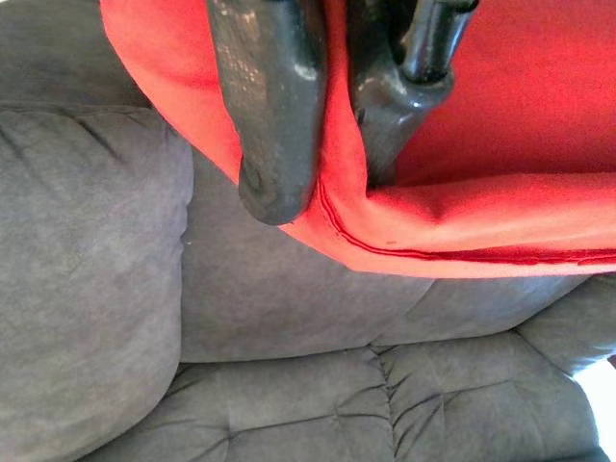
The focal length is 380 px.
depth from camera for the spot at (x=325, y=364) 33.8 in.
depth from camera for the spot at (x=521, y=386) 40.3 in.
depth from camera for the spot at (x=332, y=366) 34.1 in.
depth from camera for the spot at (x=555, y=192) 2.9 in.
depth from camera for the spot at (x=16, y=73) 14.5 in.
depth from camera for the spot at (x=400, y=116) 2.3 in.
